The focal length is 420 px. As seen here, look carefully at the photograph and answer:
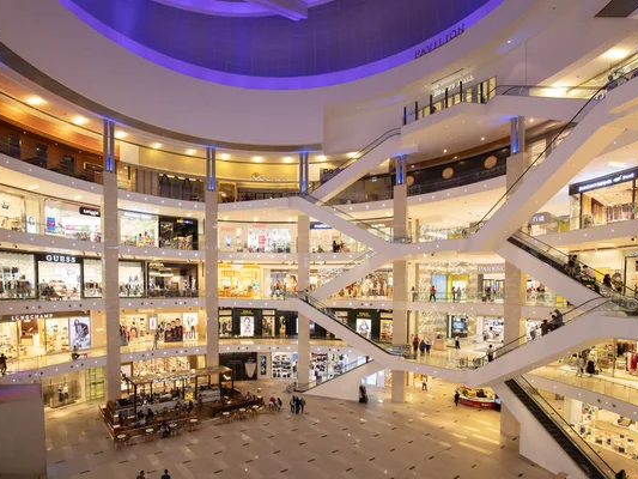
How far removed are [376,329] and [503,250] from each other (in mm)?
12069

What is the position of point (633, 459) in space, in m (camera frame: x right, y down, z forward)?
(9.94, 6.93, 13.30)

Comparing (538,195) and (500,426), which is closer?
(538,195)

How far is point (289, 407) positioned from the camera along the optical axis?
18.8 meters

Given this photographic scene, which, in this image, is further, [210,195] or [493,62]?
[210,195]

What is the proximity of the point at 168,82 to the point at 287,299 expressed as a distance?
11.7 m

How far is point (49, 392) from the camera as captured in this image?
18.1 m

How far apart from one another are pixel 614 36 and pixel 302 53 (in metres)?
14.2

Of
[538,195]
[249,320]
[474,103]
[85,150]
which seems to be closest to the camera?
[538,195]

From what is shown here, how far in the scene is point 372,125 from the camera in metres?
21.6

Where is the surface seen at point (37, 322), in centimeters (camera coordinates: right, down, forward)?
(-1230, 364, 1860)

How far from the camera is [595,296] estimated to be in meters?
11.0

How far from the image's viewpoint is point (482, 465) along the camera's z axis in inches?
516

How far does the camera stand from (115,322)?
59.7ft

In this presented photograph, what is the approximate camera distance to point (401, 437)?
15307 millimetres

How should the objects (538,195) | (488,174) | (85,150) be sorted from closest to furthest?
(538,195) < (488,174) < (85,150)

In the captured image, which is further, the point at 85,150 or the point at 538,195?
the point at 85,150

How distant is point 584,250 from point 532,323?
14.7ft

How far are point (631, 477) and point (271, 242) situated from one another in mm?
20336

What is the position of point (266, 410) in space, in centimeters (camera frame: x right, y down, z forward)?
(-227, 737, 1831)

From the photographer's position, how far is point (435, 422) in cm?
1694

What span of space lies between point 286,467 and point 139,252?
470 inches

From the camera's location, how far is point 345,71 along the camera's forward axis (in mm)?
21131
